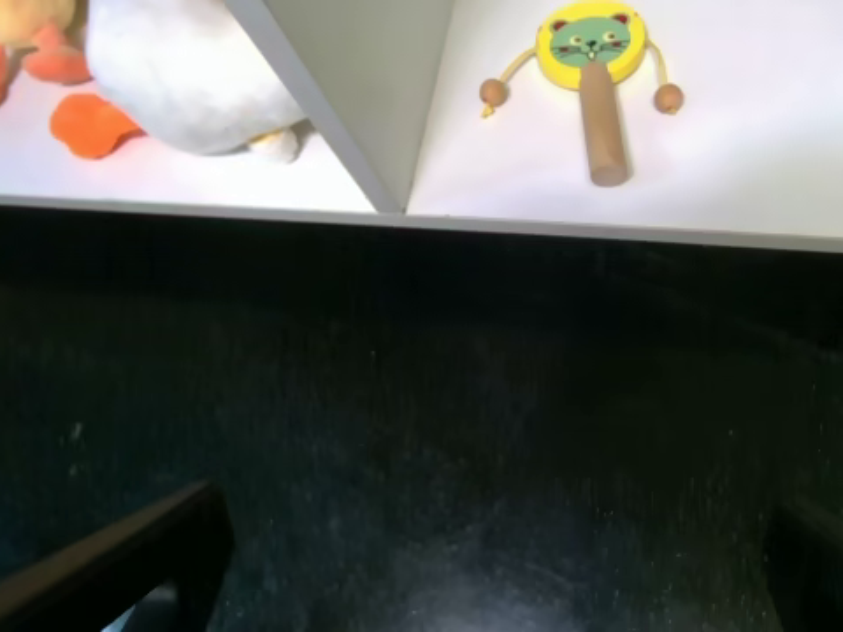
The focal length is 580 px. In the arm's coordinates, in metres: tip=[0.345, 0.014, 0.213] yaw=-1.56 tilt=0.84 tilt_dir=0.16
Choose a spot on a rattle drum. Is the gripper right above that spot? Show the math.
Rattle drum: at (596, 72)
Spot straight below the gripper: (572, 516)
Error right in the picture ≈ 0.019 m
Error up in the picture ≈ 0.188 m
Picture right, in the arm's axes = (cos(yaw), sin(yaw)) = (cos(-1.56), sin(-1.56)) = (0.011, -1.000)
Picture up, in the arm's axes = (-sin(yaw), cos(yaw)) = (1.000, 0.011)
Move = error right * picture right + error up * picture up = 0.019 * (0.011, -1.000) + 0.188 * (1.000, 0.011) = (0.188, -0.017) m
New position = tip + move = (0.345, 0.014) + (0.188, -0.017) = (0.533, -0.003) m
Length of the move = sqrt(0.188^2 + (-0.017)^2) = 0.189 m
Lined up (within 0.02 m)? 0.189 >= 0.02, so no
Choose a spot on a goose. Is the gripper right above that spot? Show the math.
Goose: at (194, 88)
Spot straight below the gripper: (572, 516)
Error right in the picture ≈ -0.144 m
Error up in the picture ≈ 0.161 m
Picture right, in the arm's axes = (cos(yaw), sin(yaw)) = (cos(-1.56), sin(-1.56)) = (0.011, -1.000)
Picture up, in the arm's axes = (-sin(yaw), cos(yaw)) = (1.000, 0.011)
Move = error right * picture right + error up * picture up = -0.144 * (0.011, -1.000) + 0.161 * (1.000, 0.011) = (0.159, 0.146) m
New position = tip + move = (0.345, 0.014) + (0.159, 0.146) = (0.504, 0.160) m
Length of the move = sqrt(0.159^2 + 0.146^2) = 0.216 m
Lined up (within 0.02 m)? 0.216 >= 0.02, so no
